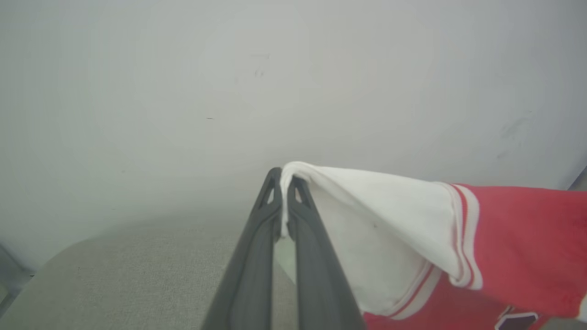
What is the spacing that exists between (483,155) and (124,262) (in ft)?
2.89

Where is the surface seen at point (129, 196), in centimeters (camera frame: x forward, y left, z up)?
(54.7, 40.4, -9.7)

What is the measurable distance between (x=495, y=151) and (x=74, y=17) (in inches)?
40.24

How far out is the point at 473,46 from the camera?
0.47m

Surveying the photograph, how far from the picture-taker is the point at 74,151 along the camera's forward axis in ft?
1.56

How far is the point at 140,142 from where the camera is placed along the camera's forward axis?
48.4 centimetres

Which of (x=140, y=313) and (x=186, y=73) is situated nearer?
(x=140, y=313)

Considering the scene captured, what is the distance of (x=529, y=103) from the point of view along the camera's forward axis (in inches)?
21.89

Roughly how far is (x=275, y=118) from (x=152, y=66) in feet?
0.84

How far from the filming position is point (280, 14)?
0.40m

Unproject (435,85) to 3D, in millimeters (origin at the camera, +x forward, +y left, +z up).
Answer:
(501, -329, 167)

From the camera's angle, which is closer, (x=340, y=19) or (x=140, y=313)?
(x=140, y=313)

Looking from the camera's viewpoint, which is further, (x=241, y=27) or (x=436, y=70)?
(x=436, y=70)

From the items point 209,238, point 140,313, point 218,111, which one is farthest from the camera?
point 218,111

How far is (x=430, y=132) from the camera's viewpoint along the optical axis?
560 mm

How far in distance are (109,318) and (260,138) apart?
1.263 feet

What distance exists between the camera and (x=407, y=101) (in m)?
0.51

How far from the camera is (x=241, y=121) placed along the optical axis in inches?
19.19

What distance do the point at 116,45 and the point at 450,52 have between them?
666mm

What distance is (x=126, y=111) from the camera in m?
0.45

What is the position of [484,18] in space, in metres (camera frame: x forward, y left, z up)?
(0.441, -0.406, 0.294)

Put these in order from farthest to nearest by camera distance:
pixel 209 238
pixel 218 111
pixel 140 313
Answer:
1. pixel 218 111
2. pixel 209 238
3. pixel 140 313

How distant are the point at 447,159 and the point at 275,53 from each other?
53.9 centimetres
